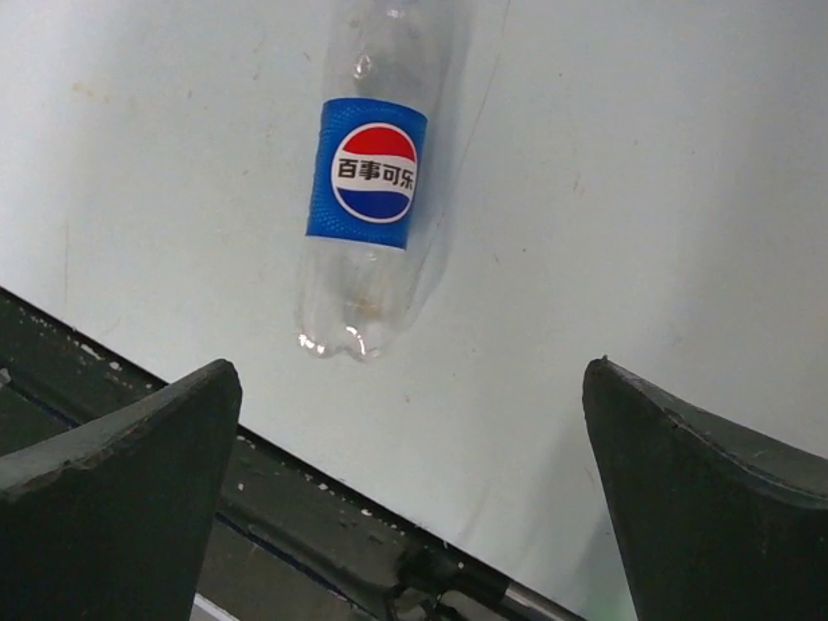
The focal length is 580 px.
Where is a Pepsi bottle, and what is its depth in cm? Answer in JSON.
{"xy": [381, 63], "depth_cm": 35.6}
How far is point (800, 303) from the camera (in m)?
0.304
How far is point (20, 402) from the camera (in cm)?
43.8
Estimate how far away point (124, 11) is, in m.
0.402
